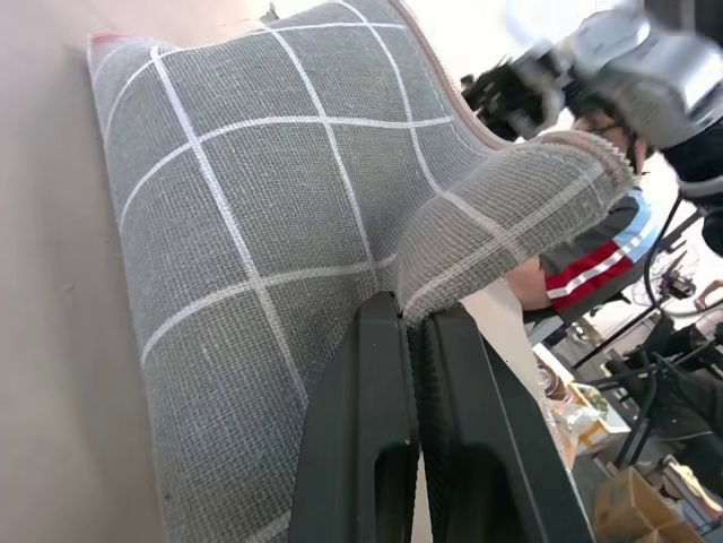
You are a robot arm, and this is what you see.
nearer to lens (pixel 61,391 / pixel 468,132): pixel 61,391
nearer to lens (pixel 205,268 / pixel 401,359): pixel 401,359
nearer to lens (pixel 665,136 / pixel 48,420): pixel 48,420
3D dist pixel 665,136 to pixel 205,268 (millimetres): 344
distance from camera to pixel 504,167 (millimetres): 81
